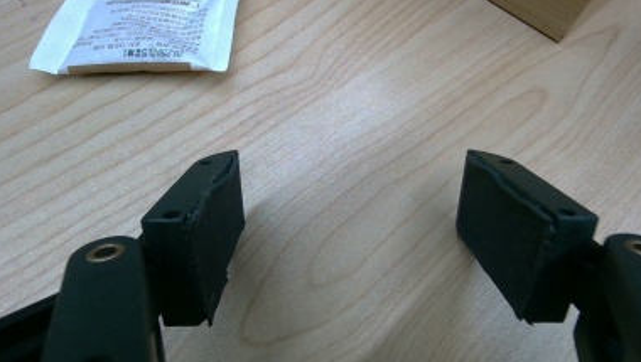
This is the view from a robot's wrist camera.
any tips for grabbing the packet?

Grip it gently with low force, since the wrapper looks thin and could crumple or tear.

Depth reading at pixel (x=434, y=145) (centimetres)?

It's about 11.6 cm away.

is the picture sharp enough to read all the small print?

No, the image is grainy and a bit soft, so most of the small print can't be read reliably.

The box at (x=542, y=5) is how far from the camera (centimetres)?

The depth is 13.2 cm.

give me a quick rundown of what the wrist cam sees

Two black gripper fingers are open over a light wood-grain surface, with nothing between them. A white packet with printed text lies near the top left, and the corner of a brown, box-like object shows at the top right.

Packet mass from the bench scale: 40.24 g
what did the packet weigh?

40.24 g

Depth of pixel (x=191, y=68) from the viewer (centimetres)?

It's about 12.3 cm away.

